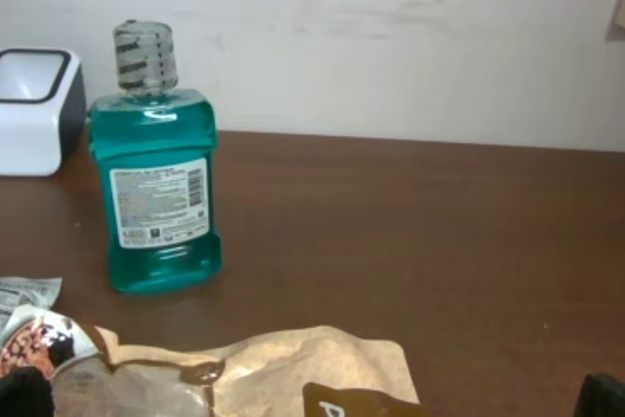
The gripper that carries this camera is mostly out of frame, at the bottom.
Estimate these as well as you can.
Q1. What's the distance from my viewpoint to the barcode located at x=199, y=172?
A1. 34.6 centimetres

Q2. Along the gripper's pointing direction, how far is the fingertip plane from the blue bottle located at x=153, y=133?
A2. 23.3 centimetres

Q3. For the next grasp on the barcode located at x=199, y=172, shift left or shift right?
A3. left

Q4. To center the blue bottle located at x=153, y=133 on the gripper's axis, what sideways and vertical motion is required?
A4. 9.3 centimetres left, 2.7 centimetres down

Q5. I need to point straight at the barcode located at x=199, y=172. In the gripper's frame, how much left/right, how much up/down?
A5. 7.3 centimetres left, 5.7 centimetres down

